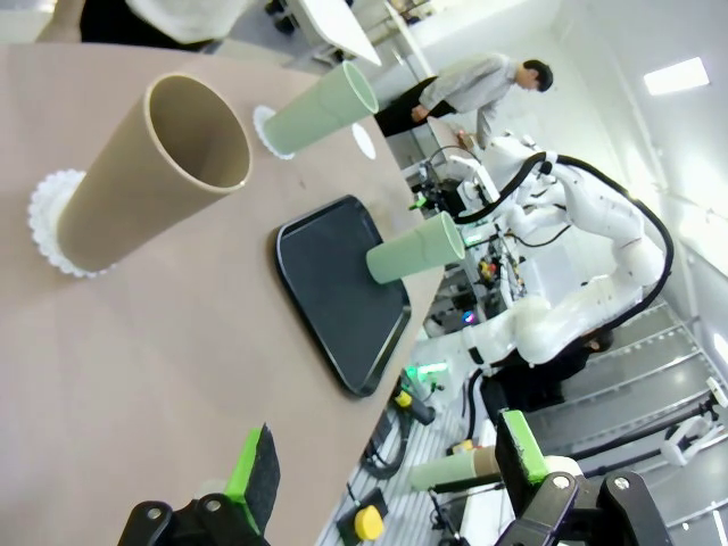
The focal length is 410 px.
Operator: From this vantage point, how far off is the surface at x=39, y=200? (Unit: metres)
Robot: 0.256 metres or so.
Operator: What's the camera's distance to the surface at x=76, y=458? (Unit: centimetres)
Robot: Somewhere near 22.2 centimetres.
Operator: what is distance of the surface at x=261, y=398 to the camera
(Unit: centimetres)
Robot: Roughly 40.9 centimetres from the viewpoint.
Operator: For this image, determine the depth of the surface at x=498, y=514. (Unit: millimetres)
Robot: 1081 millimetres.
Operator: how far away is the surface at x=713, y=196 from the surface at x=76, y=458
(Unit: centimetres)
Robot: 361.3 centimetres
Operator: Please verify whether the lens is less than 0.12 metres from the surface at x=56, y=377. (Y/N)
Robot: N
